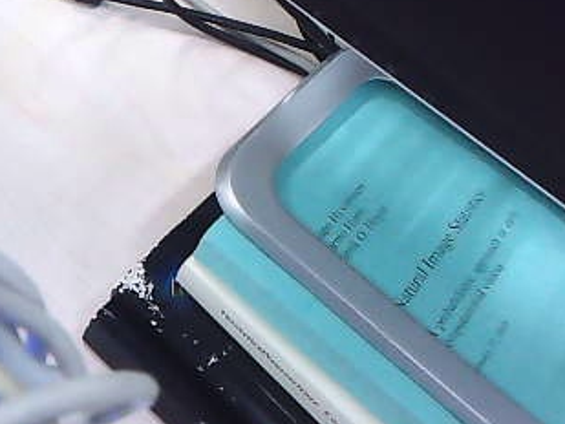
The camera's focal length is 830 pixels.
Tell me the distance from the viewpoint to pixel (x=441, y=370). Use cm. A rough figure will do.

~36 cm

Looking from the camera, how much further away is pixel (x=203, y=4) than pixel (x=509, y=333)? Use cm. A rough figure will do.

~18 cm

As seen in the photo, which lies farther from the camera: pixel (x=63, y=172) or pixel (x=306, y=52)?

pixel (x=306, y=52)

Give the depth of pixel (x=216, y=106) relative to the camera. Use cm. A rough figure will do.

~53 cm

Let me know the depth of pixel (x=110, y=28). Use cm. A rough figure will do.

~53 cm

Determine the distance from pixel (x=509, y=333) to pixel (x=306, y=52). Use cm. A rough figure will do.

~25 cm

